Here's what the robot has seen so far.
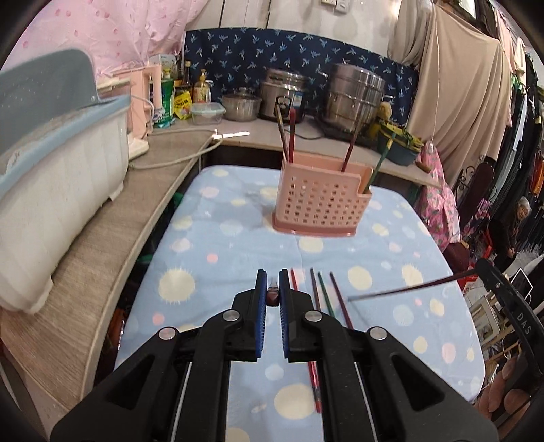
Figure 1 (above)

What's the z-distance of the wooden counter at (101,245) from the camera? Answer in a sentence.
The camera is separated from the wooden counter at (101,245) by 243 mm.
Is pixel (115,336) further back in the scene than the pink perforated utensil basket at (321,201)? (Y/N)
N
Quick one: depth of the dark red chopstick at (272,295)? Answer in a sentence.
As far as I can tell, the dark red chopstick at (272,295) is 115 mm from the camera.
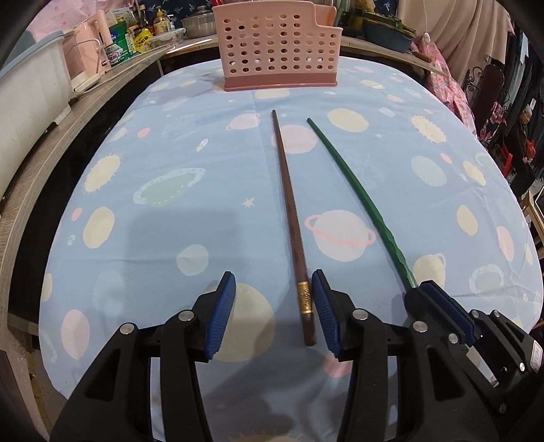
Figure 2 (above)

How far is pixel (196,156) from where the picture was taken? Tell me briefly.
Pixel (196,156) is at a depth of 196 mm.
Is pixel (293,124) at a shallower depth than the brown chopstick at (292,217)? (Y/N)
N
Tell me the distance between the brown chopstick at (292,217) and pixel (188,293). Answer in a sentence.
A straight line from the brown chopstick at (292,217) to pixel (188,293) would be 91 mm long.
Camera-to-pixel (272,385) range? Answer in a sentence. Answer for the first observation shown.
Seen from the camera, pixel (272,385) lies at a depth of 205 mm.
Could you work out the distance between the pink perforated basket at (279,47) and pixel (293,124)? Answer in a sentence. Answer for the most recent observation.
Going straight from the pink perforated basket at (279,47) to pixel (293,124) covers 141 mm.
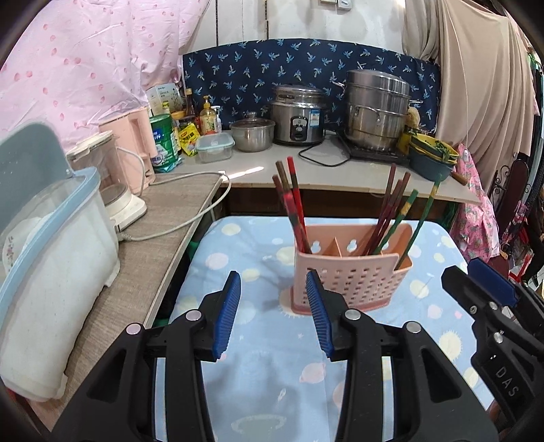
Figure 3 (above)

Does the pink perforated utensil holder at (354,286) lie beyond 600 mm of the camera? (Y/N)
N
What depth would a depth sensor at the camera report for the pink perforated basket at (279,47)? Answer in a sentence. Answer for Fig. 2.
The pink perforated basket at (279,47) lies at roughly 223 mm from the camera.
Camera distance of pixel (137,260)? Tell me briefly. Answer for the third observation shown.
Along the camera's viewing axis, pixel (137,260) is 339 mm out.
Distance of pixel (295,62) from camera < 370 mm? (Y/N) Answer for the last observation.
N
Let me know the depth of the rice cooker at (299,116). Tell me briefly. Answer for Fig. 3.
The rice cooker at (299,116) sits 767 mm from the camera.
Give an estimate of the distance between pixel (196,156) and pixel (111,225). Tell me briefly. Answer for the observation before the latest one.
From pixel (196,156) to pixel (111,225) it is 111 mm.
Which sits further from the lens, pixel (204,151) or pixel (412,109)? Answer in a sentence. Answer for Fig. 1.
In terms of distance to the camera, between pixel (412,109) and pixel (204,151) the larger belongs to pixel (412,109).
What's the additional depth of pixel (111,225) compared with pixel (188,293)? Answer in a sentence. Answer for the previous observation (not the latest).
How much farther pixel (111,225) is than pixel (188,293) from the camera: 29 mm.
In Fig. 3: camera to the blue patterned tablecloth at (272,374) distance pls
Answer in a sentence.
The blue patterned tablecloth at (272,374) is at a depth of 247 mm.
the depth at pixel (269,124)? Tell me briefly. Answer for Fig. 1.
Pixel (269,124) appears at a camera distance of 907 mm.
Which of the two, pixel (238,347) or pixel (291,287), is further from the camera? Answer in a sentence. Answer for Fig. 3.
Comparing pixel (291,287) and pixel (238,347), the more distant object is pixel (291,287).
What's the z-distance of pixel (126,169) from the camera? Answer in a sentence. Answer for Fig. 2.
Relative to the camera, pixel (126,169) sits at a depth of 195 mm.
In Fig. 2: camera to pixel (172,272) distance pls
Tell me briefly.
The camera sees pixel (172,272) at a depth of 134 mm.
